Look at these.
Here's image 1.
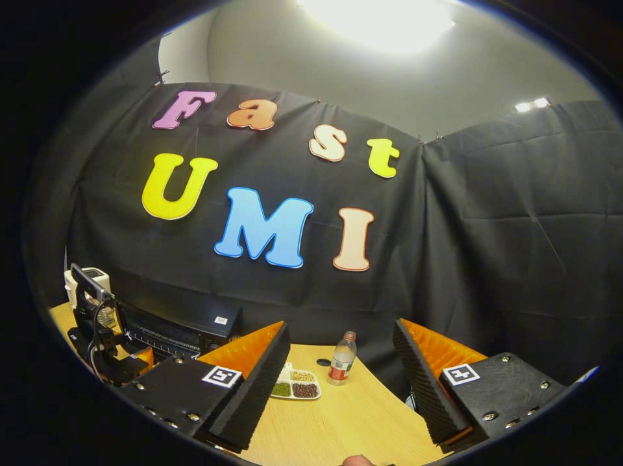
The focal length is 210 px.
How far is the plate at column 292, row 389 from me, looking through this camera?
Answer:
38.1 cm.
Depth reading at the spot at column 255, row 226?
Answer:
74.3 cm.
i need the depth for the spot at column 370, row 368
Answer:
70.5 cm.
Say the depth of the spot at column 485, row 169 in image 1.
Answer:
66.7 cm.
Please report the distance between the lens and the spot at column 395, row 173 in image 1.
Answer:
93.7 cm.
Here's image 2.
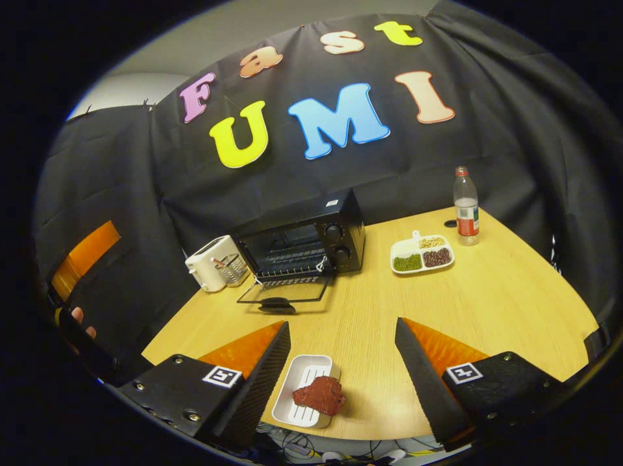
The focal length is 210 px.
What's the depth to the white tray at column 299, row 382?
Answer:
24.9 cm.
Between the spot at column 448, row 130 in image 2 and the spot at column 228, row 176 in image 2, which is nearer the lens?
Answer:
The spot at column 448, row 130 in image 2.
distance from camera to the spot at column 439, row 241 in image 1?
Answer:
79.7 cm.
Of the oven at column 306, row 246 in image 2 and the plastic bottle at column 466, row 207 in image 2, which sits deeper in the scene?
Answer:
The oven.
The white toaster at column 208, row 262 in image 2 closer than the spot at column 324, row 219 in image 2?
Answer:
No.
